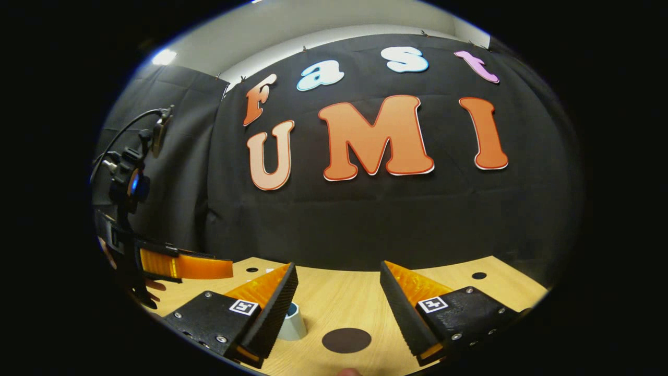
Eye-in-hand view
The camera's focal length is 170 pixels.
- Looking at this photo, is the spot at pixel (x=304, y=145) farther from the camera than the spot at pixel (x=384, y=105)? (yes/no)
= Yes.
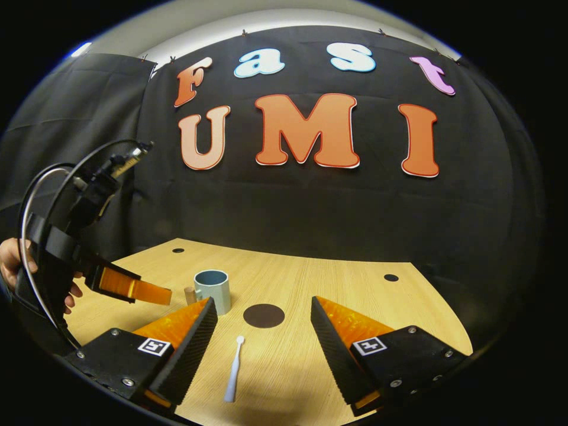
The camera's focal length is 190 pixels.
- Looking at this photo, is the spot at pixel (x=176, y=102) farther from the camera than the spot at pixel (x=219, y=303)? (yes/no)
= Yes.
